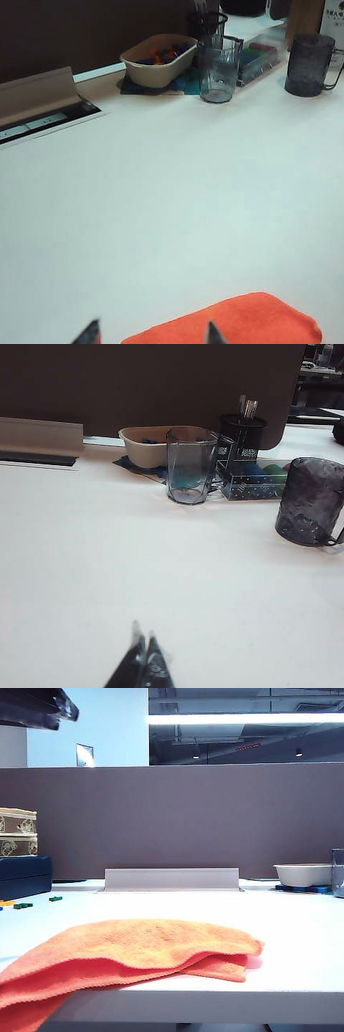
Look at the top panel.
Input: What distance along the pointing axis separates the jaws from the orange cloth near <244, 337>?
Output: 14.6 centimetres.
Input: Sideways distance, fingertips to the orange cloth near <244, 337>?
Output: Right: 5.7 centimetres.
